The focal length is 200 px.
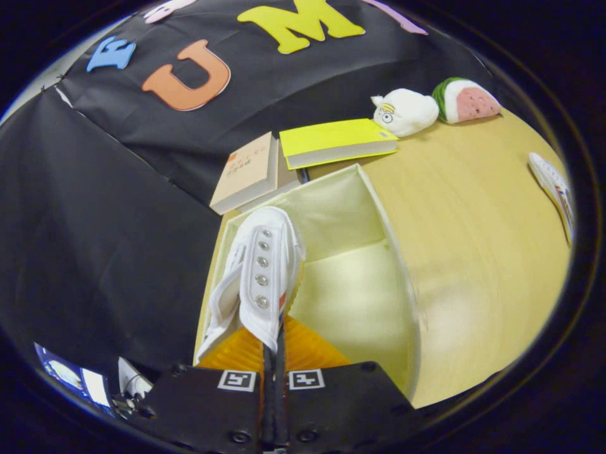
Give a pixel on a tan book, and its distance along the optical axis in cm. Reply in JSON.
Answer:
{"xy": [245, 171], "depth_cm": 43.2}

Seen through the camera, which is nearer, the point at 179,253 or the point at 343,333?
the point at 343,333

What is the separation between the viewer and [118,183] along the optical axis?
52.3cm

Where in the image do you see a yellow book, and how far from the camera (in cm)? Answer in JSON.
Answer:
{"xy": [334, 142], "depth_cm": 40.5}

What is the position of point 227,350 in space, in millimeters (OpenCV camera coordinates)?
(-37, 75, 82)

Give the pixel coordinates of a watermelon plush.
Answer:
(468,101)

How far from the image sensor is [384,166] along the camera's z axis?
43.3 cm

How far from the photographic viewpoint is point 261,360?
0.077 metres

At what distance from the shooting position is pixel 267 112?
59.7cm

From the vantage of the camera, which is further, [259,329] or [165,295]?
[165,295]

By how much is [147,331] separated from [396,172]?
102.8 centimetres

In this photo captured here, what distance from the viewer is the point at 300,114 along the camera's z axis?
2.013ft

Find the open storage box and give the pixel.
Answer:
(401, 264)

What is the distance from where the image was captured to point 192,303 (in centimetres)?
72.4

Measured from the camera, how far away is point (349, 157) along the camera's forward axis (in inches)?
16.17

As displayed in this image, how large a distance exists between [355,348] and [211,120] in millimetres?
840

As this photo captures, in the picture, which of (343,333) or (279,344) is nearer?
(279,344)

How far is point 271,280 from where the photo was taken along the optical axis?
12.7cm

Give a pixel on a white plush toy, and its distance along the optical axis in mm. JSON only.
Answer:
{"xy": [406, 111], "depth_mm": 360}

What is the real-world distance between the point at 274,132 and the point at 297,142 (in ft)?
1.009

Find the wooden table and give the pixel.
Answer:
(482,227)

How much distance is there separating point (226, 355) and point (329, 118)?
0.771 metres

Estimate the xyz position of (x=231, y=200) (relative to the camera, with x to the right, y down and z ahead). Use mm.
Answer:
(-148, -66, 407)
